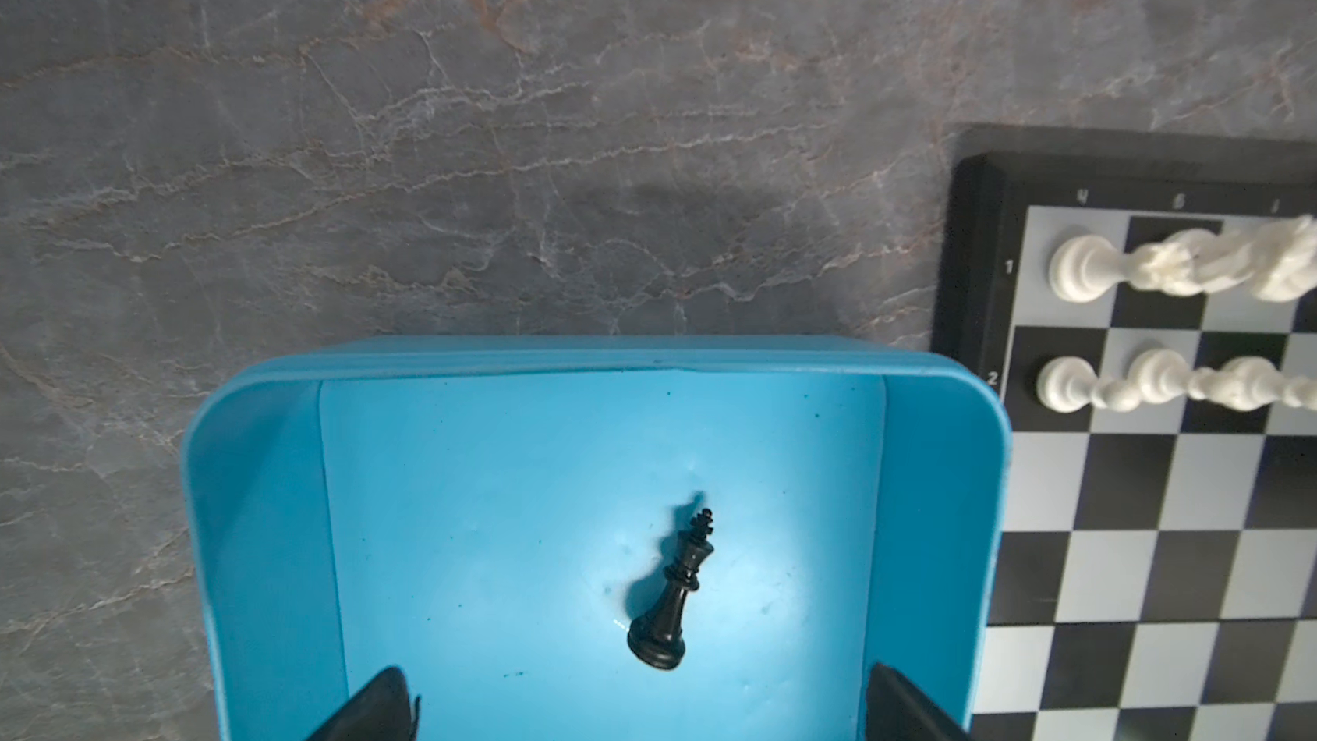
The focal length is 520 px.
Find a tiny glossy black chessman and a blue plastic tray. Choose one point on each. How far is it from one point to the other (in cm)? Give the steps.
Tiny glossy black chessman: at (654, 636), depth ≈ 16.9 cm
Blue plastic tray: at (440, 496), depth ≈ 17.0 cm
Offset in the image plane ≈ 8.1 cm
Depth offset = 17.0 - 16.9 = 0.1 cm
Total distance = √(offset in the image plane² + depth offset²) = √(8.1² + 0.1²) = 8.1 cm
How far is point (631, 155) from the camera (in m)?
0.16
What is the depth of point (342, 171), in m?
0.15
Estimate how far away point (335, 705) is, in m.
0.17
